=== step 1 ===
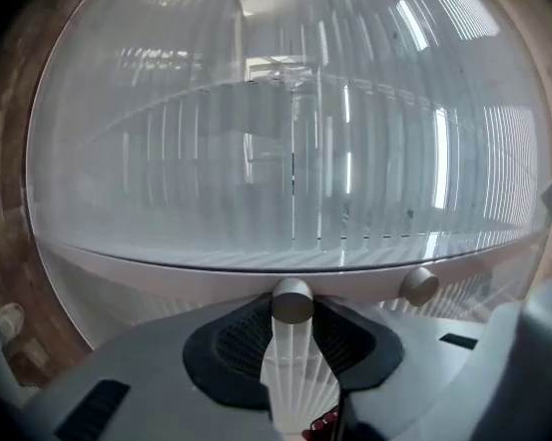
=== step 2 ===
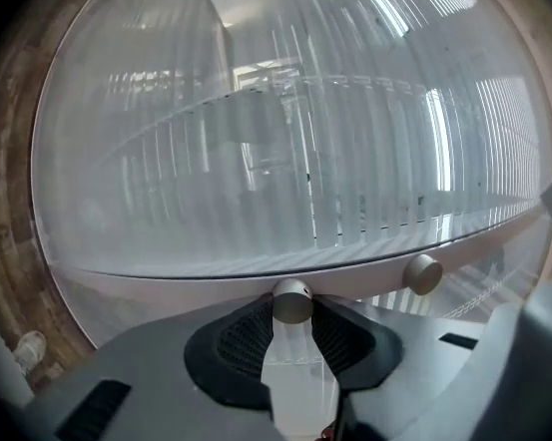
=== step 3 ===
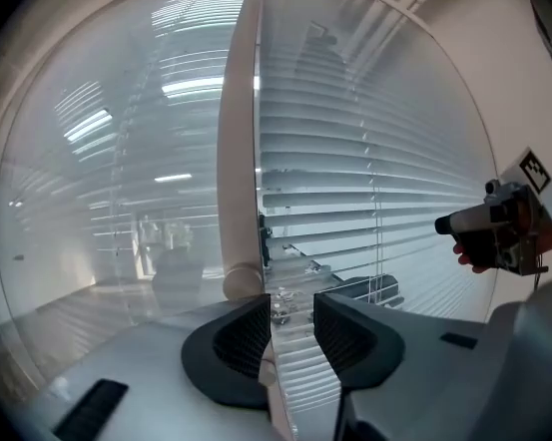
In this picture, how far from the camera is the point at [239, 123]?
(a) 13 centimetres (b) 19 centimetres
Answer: a
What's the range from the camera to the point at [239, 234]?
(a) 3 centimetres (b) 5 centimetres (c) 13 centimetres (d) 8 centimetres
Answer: c
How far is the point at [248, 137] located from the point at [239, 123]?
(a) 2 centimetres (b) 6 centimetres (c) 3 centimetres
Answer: a
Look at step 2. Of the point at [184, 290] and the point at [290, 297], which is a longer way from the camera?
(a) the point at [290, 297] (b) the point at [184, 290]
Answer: b
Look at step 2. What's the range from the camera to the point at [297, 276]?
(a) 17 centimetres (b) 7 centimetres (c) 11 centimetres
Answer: c
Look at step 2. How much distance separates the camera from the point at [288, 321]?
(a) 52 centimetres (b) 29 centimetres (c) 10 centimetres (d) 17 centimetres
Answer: c
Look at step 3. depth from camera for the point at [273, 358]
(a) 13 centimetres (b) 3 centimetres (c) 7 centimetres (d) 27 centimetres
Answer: a
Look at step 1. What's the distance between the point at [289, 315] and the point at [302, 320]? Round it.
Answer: 1 centimetre.
